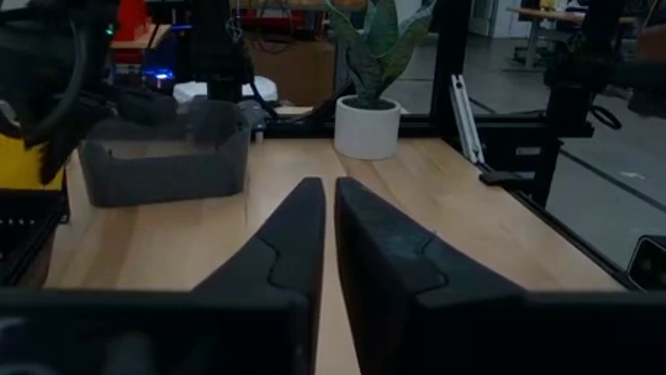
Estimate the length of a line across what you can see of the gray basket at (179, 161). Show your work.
Real size ≈ 18.6 cm
Edges: (82, 162), (247, 145)
Size in pixels = √((247 − 82)² + (162 − 145)²) = 166 px
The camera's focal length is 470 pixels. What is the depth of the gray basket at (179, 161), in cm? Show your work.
Distance from the camera = focal length × real size ÷ size in pixels = 470 × 18.6 ÷ 166 = 52.7 cm
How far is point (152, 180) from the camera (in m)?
0.532
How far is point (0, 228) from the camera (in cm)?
35.4
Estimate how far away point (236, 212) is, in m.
0.533
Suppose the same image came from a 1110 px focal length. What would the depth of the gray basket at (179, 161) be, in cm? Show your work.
Distance from the camera = focal length × real size ÷ size in pixels = 1110 × 18.6 ÷ 166 = 124.4 cm
